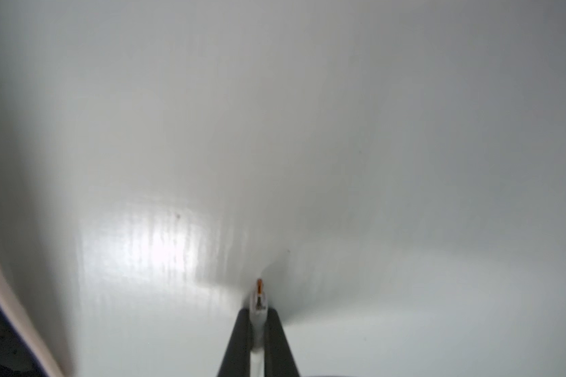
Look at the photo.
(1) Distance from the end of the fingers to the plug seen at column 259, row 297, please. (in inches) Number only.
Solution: 0.5
